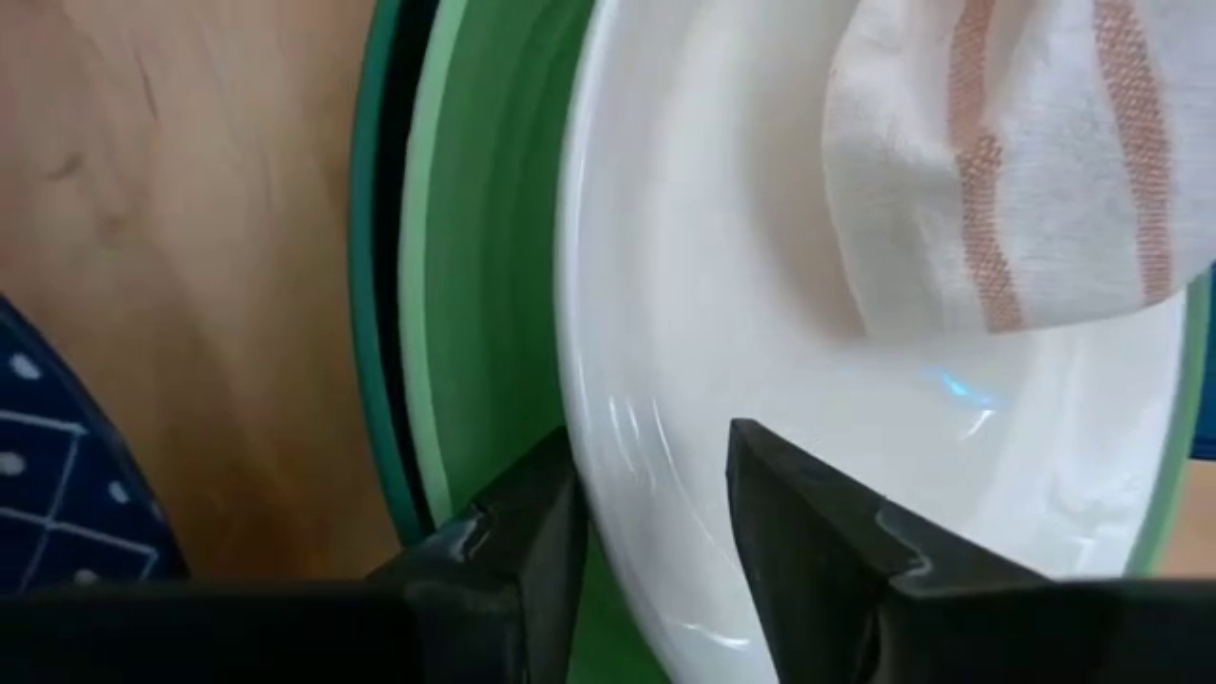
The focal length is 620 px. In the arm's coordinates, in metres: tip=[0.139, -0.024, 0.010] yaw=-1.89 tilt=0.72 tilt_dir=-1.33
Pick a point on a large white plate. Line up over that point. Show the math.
Large white plate: pixel (762, 342)
Spot straight below the gripper: (666, 448)
Offset right in the picture: about 0.027 m
Offset up in the picture: about 0.018 m
Picture right, in the arm's axes = (cos(yaw), sin(yaw)) = (cos(-1.89), sin(-1.89)) = (-0.314, -0.949)
Picture up, in the arm's axes = (-sin(yaw), cos(yaw)) = (0.949, -0.314)
Move = offset right * picture right + offset up * picture up = 0.027 * (-0.314, -0.949) + 0.018 * (0.949, -0.314) = (0.009, -0.031) m
Target = tip + move = (0.139, -0.024) + (0.009, -0.031) = (0.148, -0.055) m
Distance to move = sqrt(0.009^2 + (-0.031)^2) = 0.032 m
Already lined up (within 0.02 m)? 0.032 >= 0.02, so no
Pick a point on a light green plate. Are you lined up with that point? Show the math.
Light green plate: pixel (483, 285)
Spot straight below the gripper: (666, 448)
Offset right in the picture: about -0.036 m
Offset up in the picture: about 0.026 m
Picture right, in the arm's axes = (cos(yaw), sin(yaw)) = (cos(-1.89), sin(-1.89)) = (-0.314, -0.949)
Picture up, in the arm's axes = (-sin(yaw), cos(yaw)) = (0.949, -0.314)
Move = offset right * picture right + offset up * picture up = -0.036 * (-0.314, -0.949) + 0.026 * (0.949, -0.314) = (0.036, 0.026) m
Target = tip + move = (0.139, -0.024) + (0.036, 0.026) = (0.175, 0.002) m
Distance to move = sqrt(0.036^2 + 0.026^2) = 0.044 m
Lined up (within 0.02 m)? 0.044 >= 0.02, so no
